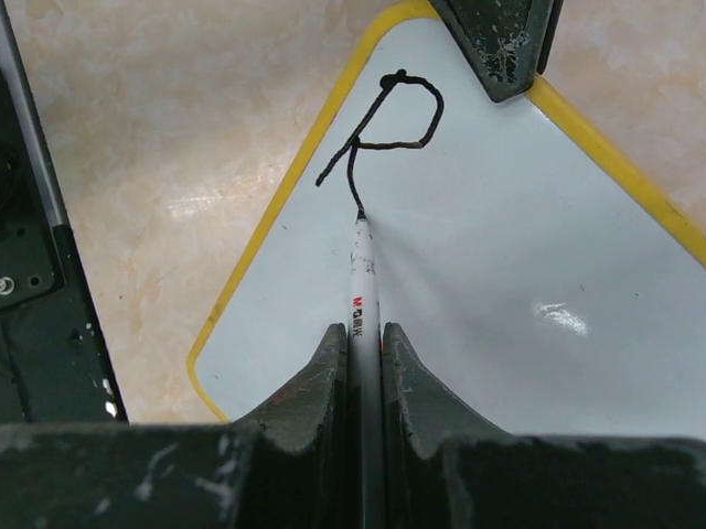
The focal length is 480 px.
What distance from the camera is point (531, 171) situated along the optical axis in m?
0.142

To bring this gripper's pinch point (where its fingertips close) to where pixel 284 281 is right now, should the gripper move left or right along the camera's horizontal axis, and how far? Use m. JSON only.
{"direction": "left", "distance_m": 0.038}

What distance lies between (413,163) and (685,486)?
143mm

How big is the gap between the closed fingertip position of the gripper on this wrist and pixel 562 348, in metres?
0.066

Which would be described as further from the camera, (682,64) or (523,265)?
(682,64)

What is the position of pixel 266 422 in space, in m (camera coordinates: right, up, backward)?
(-0.014, -0.025, -0.077)

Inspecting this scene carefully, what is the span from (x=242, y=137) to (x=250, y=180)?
3.6 cm

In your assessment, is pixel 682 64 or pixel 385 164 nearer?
pixel 385 164

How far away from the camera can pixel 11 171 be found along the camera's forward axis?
0.372 meters

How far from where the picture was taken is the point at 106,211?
1.244 feet

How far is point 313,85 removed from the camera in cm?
38.1

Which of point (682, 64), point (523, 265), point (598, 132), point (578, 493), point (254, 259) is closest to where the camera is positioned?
point (578, 493)

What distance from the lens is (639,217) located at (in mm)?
129

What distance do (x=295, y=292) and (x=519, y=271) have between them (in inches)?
4.25

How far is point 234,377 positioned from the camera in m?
0.283

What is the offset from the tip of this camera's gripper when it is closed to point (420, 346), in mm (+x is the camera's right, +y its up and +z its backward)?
(22, -12, -42)

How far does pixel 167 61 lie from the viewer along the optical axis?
393mm

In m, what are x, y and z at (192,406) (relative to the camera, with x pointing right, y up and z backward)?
(-0.116, -0.103, -0.353)

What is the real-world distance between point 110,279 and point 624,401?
1.156ft

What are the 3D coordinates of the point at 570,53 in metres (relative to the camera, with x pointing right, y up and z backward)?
(0.174, 0.168, -0.368)

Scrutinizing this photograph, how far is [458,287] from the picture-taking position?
0.172m

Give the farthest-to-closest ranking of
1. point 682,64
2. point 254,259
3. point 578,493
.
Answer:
point 682,64
point 254,259
point 578,493

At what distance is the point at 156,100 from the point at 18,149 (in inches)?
4.35

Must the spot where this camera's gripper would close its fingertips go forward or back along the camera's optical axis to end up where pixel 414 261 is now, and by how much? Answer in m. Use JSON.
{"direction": "forward", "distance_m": 0.030}

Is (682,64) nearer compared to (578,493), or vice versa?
(578,493)

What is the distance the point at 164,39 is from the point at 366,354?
1.240ft

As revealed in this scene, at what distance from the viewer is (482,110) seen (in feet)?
0.472
